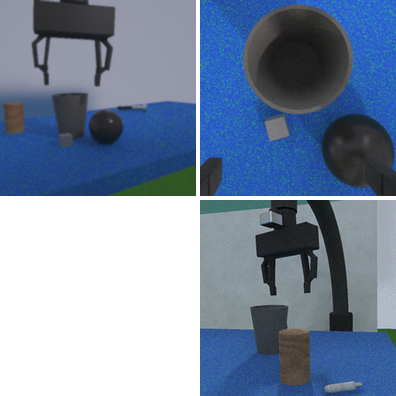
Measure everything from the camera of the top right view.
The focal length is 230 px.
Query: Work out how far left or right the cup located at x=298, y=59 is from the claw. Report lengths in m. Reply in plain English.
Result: The horizontal offset in the image from the tool tip to the cup located at x=298, y=59 is 0.012 meters to the right.
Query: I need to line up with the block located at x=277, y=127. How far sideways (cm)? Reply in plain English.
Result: Seen from the wrist camera, the block located at x=277, y=127 is offset from the fingertips by 1.1 centimeters to the left.
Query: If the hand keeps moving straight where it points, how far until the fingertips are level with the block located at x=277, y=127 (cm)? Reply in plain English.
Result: For the fingertips to be even with the block located at x=277, y=127, the arm must advance 9.5 centimeters.
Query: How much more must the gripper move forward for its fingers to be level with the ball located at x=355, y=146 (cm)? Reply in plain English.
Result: The fingertips would come level with the ball located at x=355, y=146 after a forward move of 4.8 centimeters.
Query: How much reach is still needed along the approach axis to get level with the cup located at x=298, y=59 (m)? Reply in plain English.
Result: The remaining forward travel before the fingers are even with the cup located at x=298, y=59 is 0.111 meters.
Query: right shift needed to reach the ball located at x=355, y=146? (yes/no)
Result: Yes.
